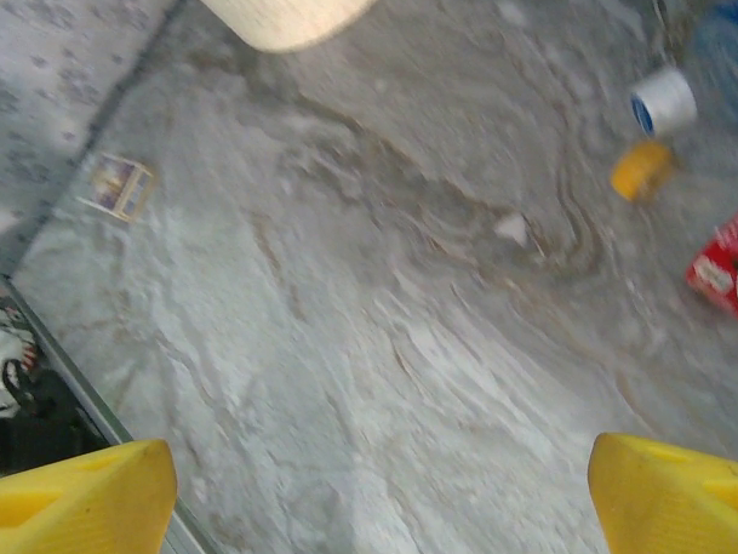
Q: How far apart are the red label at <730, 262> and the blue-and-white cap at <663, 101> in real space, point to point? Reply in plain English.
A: Approximately 9.6 centimeters.
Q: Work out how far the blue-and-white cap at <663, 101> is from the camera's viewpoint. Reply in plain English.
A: I'd estimate 24.2 centimeters.
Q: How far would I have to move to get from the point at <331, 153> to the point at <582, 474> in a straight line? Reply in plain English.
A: Roughly 29.6 centimeters in a straight line.
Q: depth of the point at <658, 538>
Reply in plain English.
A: That's 7.1 centimeters.
